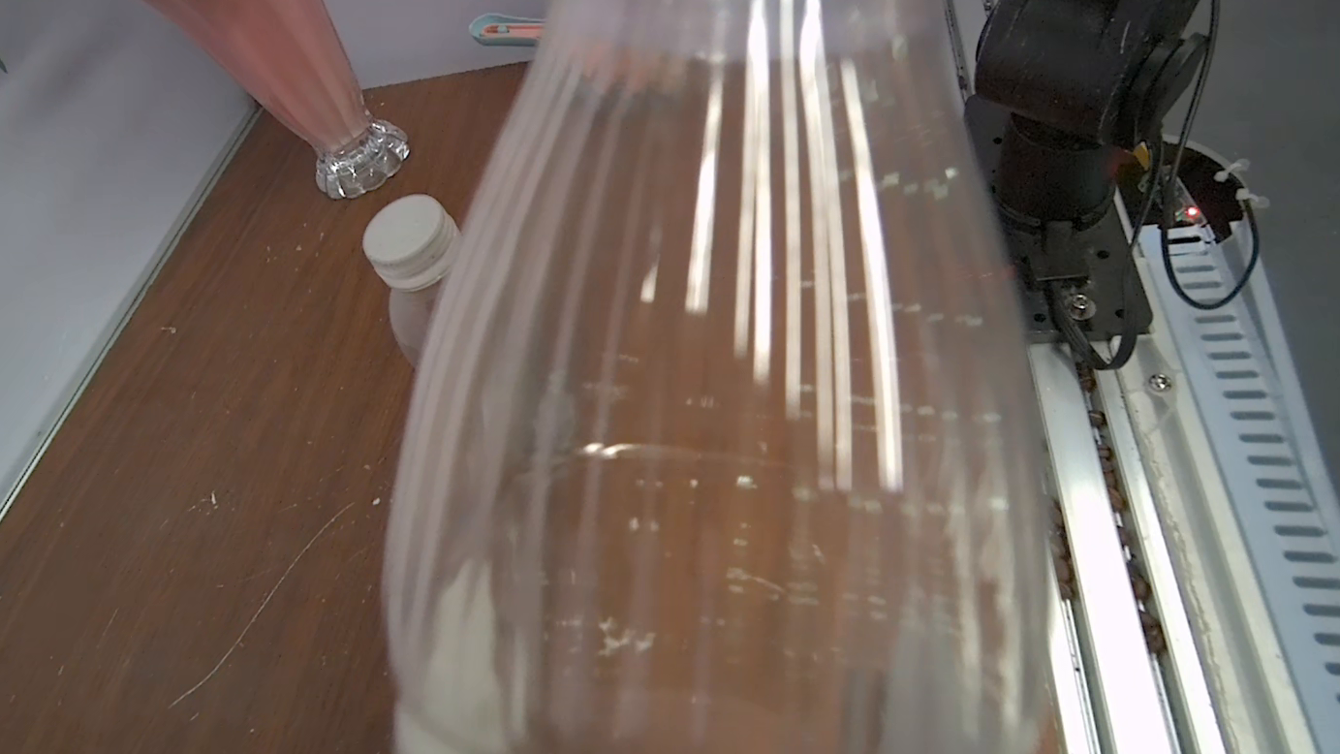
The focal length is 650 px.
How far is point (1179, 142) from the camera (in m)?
0.38
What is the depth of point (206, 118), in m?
0.68
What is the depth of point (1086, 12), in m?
0.30
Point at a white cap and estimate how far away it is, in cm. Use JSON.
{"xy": [409, 242], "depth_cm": 28.8}
